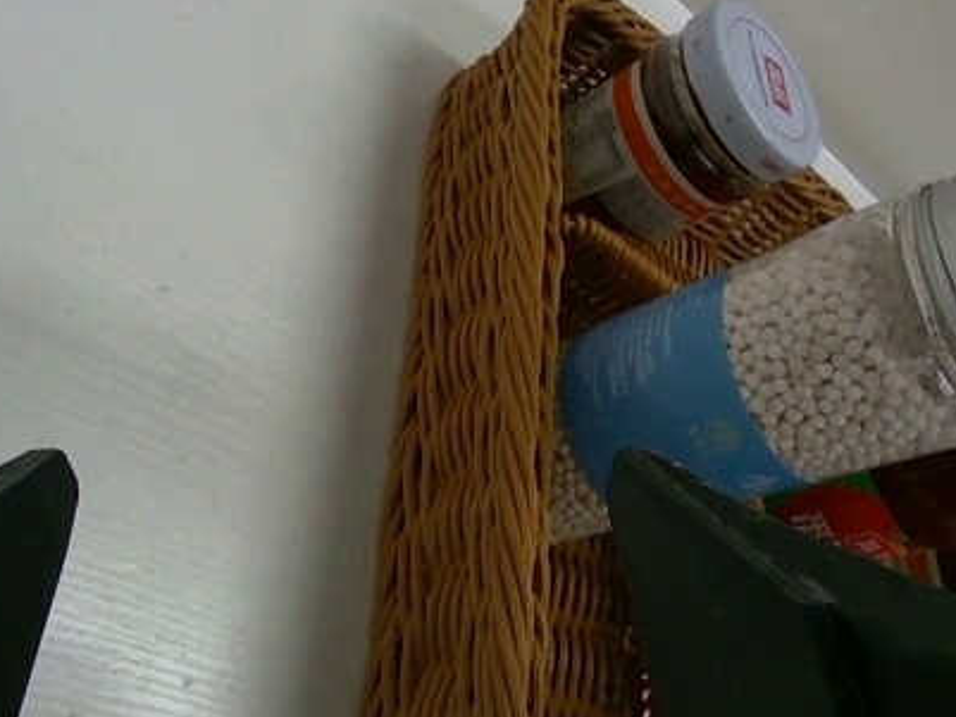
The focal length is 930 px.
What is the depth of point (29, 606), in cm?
13.2
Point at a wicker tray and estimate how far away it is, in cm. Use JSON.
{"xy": [508, 713], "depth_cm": 19.2}
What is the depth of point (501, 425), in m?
0.23
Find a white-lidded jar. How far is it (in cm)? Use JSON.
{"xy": [704, 122], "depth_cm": 28.7}
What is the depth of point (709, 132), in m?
0.29
